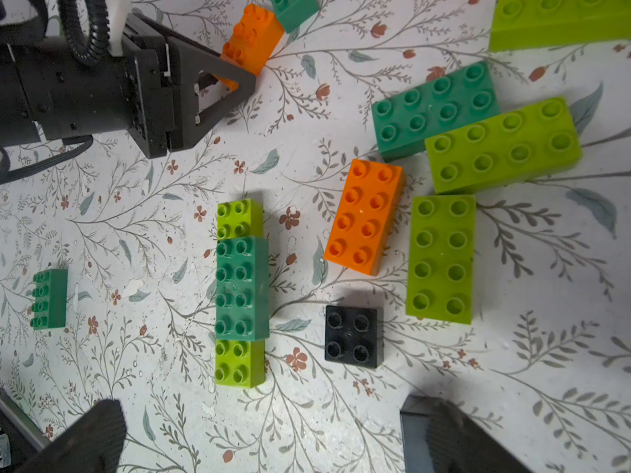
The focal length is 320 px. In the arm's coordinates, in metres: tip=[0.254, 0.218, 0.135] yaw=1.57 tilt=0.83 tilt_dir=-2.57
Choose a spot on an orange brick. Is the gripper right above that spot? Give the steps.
Orange brick: pixel (373, 188)
Where the gripper would land: (371, 370)
Offset right in the image ≈ 0.007 m
Offset up in the image ≈ 0.100 m
Image right, in the arm's axes = (cos(yaw), sin(yaw)) = (cos(1.57), sin(1.57)) = (0.001, 1.000)
Image up, in the arm's axes = (-sin(yaw), cos(yaw)) = (-1.000, 0.001)
Move = offset right * image right + offset up * image up = 0.007 * (0.001, 1.000) + 0.100 * (-1.000, 0.001) = (-0.100, 0.007) m
Target = tip + move = (0.254, 0.218) + (-0.100, 0.007) = (0.154, 0.225) m
Length of the move = sqrt((-0.100)^2 + 0.007^2) = 0.100 m
Lined up (within 0.02 m)? 0.100 >= 0.02, so no
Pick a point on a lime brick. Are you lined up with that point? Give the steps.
Lime brick: pixel (439, 280)
Where the gripper would land: (371, 370)
Offset right in the image ≈ 0.039 m
Offset up in the image ≈ 0.046 m
Image right, in the arm's axes = (cos(yaw), sin(yaw)) = (cos(1.57), sin(1.57)) = (0.001, 1.000)
Image up, in the arm's axes = (-sin(yaw), cos(yaw)) = (-1.000, 0.001)
Move = offset right * image right + offset up * image up = 0.039 * (0.001, 1.000) + 0.046 * (-1.000, 0.001) = (-0.046, 0.039) m
Target = tip + move = (0.254, 0.218) + (-0.046, 0.039) = (0.208, 0.257) m
Length of the move = sqrt((-0.046)^2 + 0.039^2) = 0.060 m
Lined up (within 0.02 m)? 0.060 >= 0.02, so no
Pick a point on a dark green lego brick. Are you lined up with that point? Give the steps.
Dark green lego brick: pixel (455, 101)
Where the gripper would land: (371, 370)
Offset right in the image ≈ 0.056 m
Offset up in the image ≈ 0.139 m
Image right, in the arm's axes = (cos(yaw), sin(yaw)) = (cos(1.57), sin(1.57)) = (0.001, 1.000)
Image up, in the arm's axes = (-sin(yaw), cos(yaw)) = (-1.000, 0.001)
Move = offset right * image right + offset up * image up = 0.056 * (0.001, 1.000) + 0.139 * (-1.000, 0.001) = (-0.139, 0.056) m
Target = tip + move = (0.254, 0.218) + (-0.139, 0.056) = (0.115, 0.274) m
Length of the move = sqrt((-0.139)^2 + 0.056^2) = 0.150 m
Lined up (within 0.02 m)? 0.150 >= 0.02, so no
